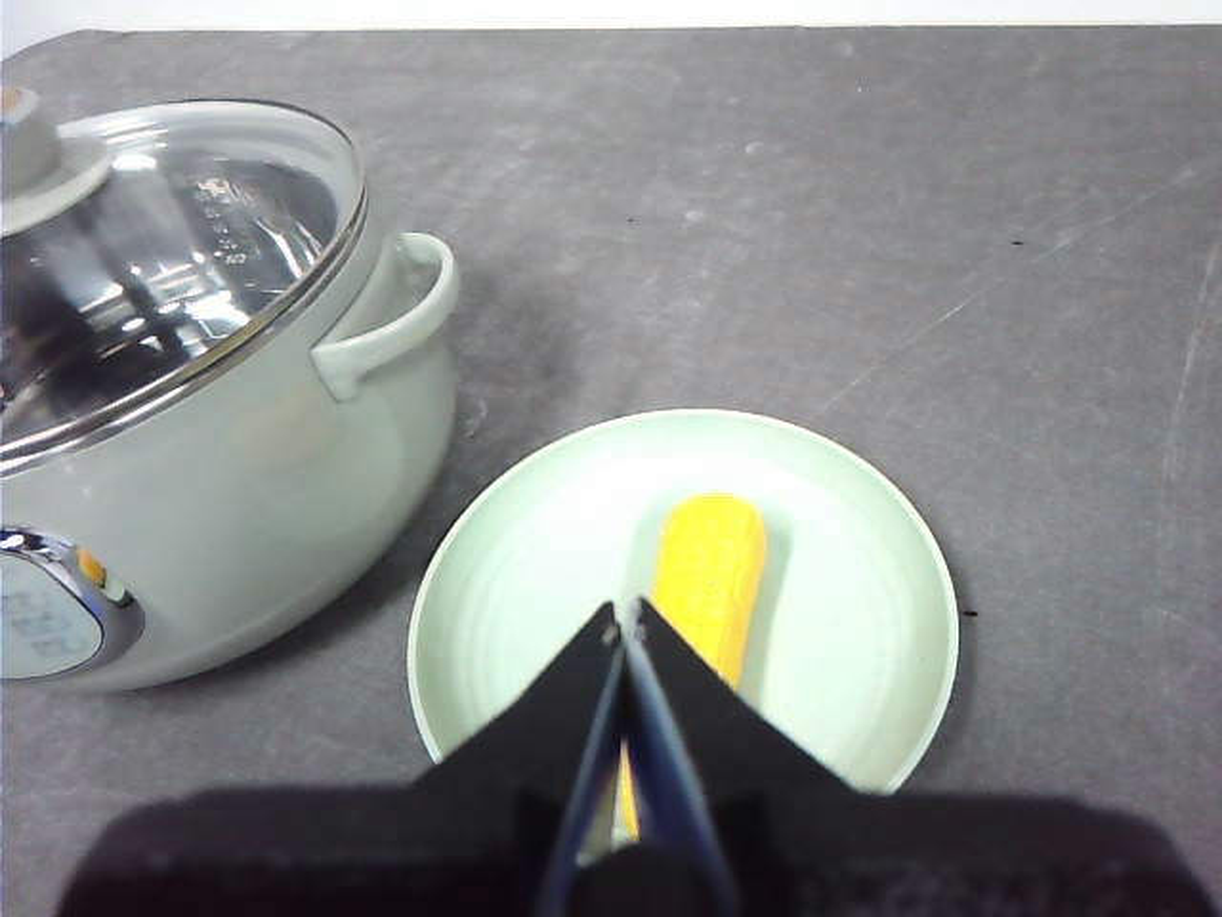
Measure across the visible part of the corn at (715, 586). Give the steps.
Actual size ≈ 3.7 cm
Edges: (656, 574), (754, 595)
Apparent size = √((754 − 656)² + (595 − 574)²) = 100 px
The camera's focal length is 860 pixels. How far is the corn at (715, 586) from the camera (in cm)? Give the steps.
Distance = focal length × actual size / apparent size = 860 × 3.7 / 100 = 31.8 cm
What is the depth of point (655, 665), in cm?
10.6
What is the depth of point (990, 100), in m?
0.581
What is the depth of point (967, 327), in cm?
43.4
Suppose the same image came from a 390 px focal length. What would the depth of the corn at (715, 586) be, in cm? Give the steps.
Distance = focal length × actual size / apparent size = 390 × 3.7 / 100 = 14.4 cm
